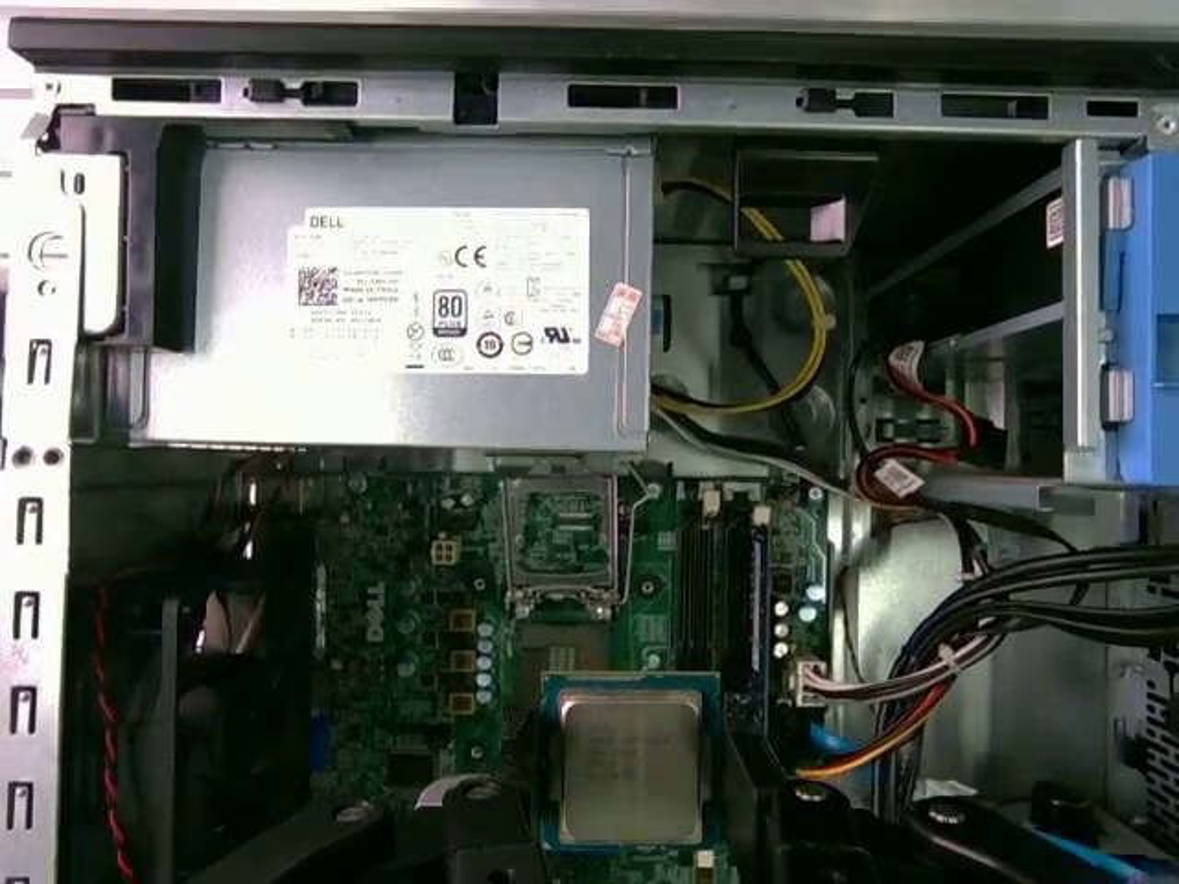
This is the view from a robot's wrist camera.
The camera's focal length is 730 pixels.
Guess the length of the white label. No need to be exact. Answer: Probably 76 millimetres.
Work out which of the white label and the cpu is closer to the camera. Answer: The cpu is nearer the lens.
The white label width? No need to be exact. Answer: roughly 42 millimetres
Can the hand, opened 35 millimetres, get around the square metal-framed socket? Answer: no
